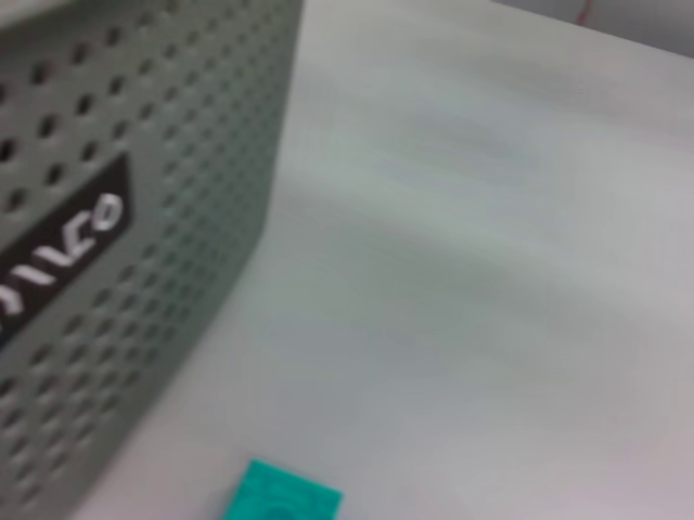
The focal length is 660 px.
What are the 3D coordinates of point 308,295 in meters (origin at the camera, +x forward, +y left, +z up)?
(0.282, 0.013, -0.013)

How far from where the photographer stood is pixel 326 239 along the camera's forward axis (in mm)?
313

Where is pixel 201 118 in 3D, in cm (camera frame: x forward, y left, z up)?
(17.6, 3.7, 3.9)

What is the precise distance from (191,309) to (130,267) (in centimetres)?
5.6

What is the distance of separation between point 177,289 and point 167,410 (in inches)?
2.01

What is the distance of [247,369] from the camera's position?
24.6 cm

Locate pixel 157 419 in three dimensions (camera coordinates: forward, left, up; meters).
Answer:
(0.223, 0.061, -0.052)

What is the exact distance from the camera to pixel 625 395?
0.891ft

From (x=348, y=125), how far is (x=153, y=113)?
26.1cm

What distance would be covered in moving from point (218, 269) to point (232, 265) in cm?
1.9

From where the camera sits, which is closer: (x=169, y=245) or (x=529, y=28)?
(x=169, y=245)

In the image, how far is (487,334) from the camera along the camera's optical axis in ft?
0.930

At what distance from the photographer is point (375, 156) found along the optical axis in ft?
1.246

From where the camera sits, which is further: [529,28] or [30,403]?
[529,28]

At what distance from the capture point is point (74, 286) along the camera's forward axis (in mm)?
143

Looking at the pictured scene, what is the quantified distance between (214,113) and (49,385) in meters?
0.083

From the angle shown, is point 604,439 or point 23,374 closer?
point 23,374

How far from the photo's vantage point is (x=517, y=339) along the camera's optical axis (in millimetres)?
285

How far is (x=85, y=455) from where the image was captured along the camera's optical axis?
178 millimetres

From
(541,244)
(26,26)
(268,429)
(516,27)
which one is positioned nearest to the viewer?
(26,26)

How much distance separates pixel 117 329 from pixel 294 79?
30.0 cm

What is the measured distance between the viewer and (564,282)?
322 mm

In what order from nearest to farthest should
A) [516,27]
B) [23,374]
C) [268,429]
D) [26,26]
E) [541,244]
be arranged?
[26,26] → [23,374] → [268,429] → [541,244] → [516,27]
